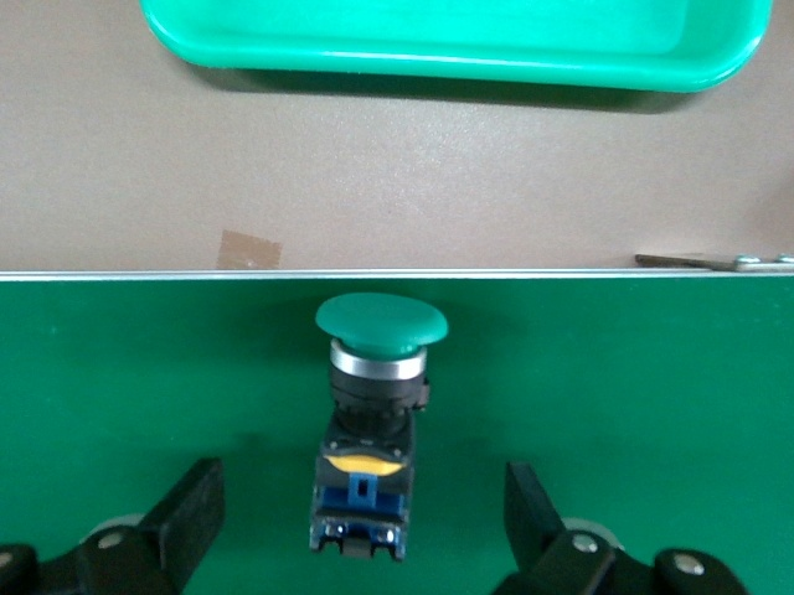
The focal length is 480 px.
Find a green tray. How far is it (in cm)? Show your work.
Pixel: (629, 44)
Edge pixels: (165, 45), (757, 45)
Span in pixels = 757 - 165 = 592 px
True span ≈ 23.9 cm
Depth = focal length · true span / span in pixels = 480 · 23.9 / 592 = 19.4 cm
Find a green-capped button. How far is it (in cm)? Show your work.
Pixel: (379, 325)
Edge pixels: (318, 326), (447, 326)
Span in pixels = 447 - 318 = 129 px
True span ≈ 3.9 cm
Depth = focal length · true span / span in pixels = 480 · 3.9 / 129 = 14.5 cm
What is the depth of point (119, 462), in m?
0.172
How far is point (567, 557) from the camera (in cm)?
10.0
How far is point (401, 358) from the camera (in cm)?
13.7
